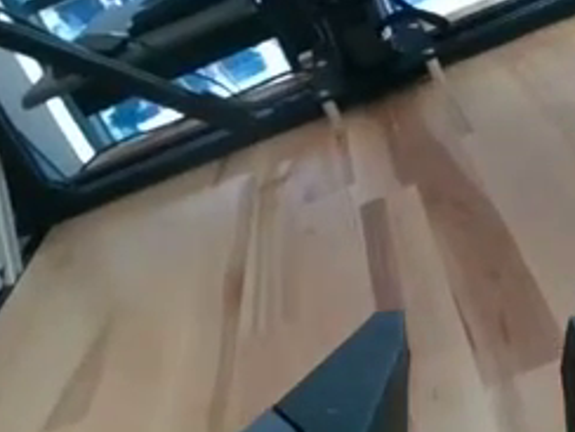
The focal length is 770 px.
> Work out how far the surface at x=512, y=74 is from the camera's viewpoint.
65.2cm
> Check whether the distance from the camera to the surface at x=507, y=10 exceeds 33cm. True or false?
True
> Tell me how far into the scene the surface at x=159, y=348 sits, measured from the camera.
50.7cm
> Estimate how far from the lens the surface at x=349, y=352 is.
8.9cm
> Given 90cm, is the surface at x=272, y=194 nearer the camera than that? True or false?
True
